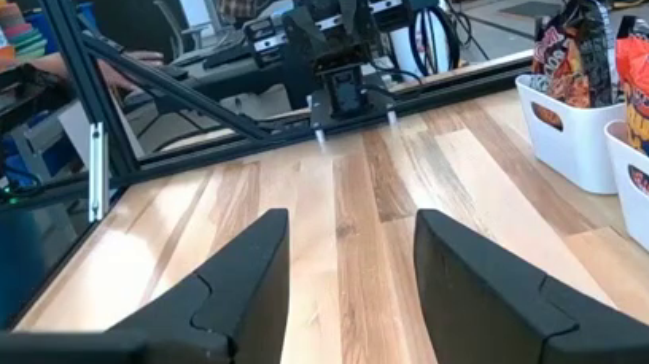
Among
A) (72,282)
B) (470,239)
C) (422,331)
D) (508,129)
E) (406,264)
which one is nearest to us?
(470,239)

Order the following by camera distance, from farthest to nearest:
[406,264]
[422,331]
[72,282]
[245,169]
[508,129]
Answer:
[245,169] → [508,129] → [72,282] → [406,264] → [422,331]

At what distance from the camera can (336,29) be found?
1.897ft

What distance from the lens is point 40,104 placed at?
104.1 cm

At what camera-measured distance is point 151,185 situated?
2.212 feet

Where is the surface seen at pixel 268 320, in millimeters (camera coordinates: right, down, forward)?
(-9, 21, 79)

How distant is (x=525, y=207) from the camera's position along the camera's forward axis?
0.432 meters

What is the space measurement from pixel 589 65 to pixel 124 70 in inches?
24.21

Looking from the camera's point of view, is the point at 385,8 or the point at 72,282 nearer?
the point at 72,282

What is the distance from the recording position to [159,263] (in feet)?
1.607

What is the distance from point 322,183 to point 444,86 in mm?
282

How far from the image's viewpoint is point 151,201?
2.051 ft

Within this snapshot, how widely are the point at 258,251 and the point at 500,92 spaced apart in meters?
0.644

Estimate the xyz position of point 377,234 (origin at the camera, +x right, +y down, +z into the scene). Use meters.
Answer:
(0.045, 0.044, 0.448)

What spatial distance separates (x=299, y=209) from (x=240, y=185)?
4.57 inches

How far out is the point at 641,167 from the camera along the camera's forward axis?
1.069 ft

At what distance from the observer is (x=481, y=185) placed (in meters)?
0.480

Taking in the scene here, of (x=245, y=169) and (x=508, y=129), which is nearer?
(x=508, y=129)

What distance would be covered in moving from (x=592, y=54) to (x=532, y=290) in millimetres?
414

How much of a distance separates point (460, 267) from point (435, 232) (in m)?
0.012

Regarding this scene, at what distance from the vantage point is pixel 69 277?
19.93 inches

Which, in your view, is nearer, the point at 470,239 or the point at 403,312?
the point at 470,239

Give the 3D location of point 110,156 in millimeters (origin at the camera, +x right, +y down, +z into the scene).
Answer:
(-316, -38, 743)
